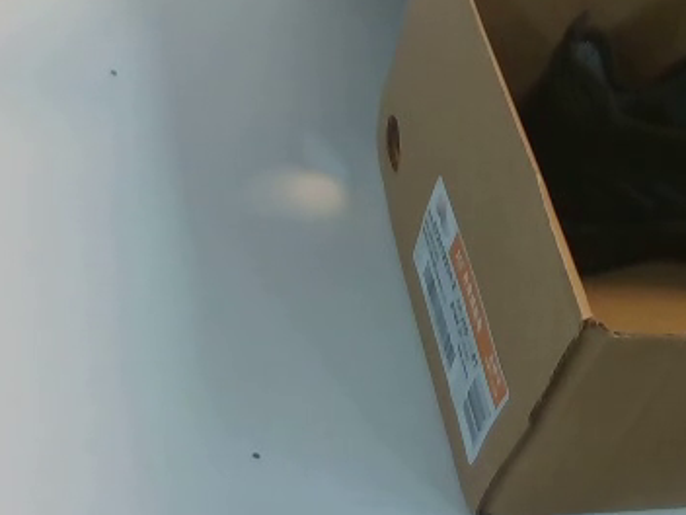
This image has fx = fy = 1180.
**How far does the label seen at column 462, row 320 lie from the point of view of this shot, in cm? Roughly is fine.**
45

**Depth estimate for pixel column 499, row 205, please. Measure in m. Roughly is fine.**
0.42

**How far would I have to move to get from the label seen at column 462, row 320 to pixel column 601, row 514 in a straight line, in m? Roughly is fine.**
0.10

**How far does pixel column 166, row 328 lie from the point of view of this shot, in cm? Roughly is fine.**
48

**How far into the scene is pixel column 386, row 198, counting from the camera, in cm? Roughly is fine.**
55

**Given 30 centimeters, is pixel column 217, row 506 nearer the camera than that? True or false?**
False

